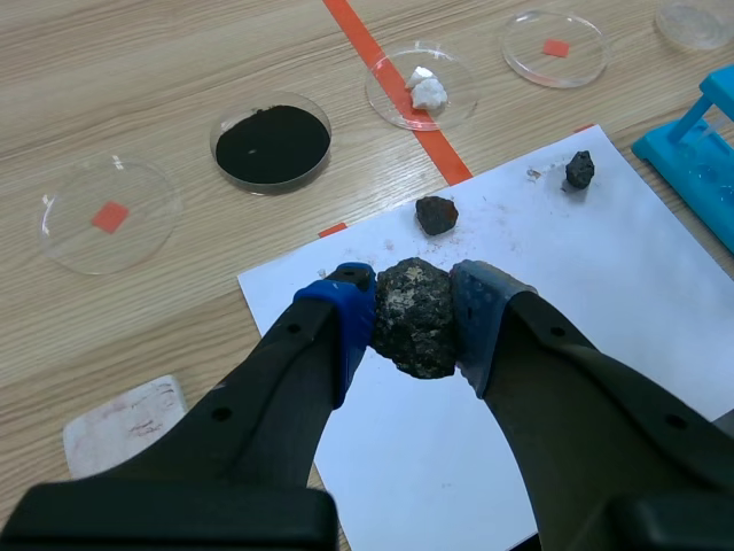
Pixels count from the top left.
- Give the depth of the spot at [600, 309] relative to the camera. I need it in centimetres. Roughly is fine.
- Estimated at 28 centimetres.
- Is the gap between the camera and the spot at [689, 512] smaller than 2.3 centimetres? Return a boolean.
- False
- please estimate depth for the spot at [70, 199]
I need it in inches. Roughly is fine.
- The camera is 12 inches from the spot at [70, 199].
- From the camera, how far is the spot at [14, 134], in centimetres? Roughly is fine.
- Around 33 centimetres.
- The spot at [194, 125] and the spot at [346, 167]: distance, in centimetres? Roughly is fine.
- They're about 12 centimetres apart.
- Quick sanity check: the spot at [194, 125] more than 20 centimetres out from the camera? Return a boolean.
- True
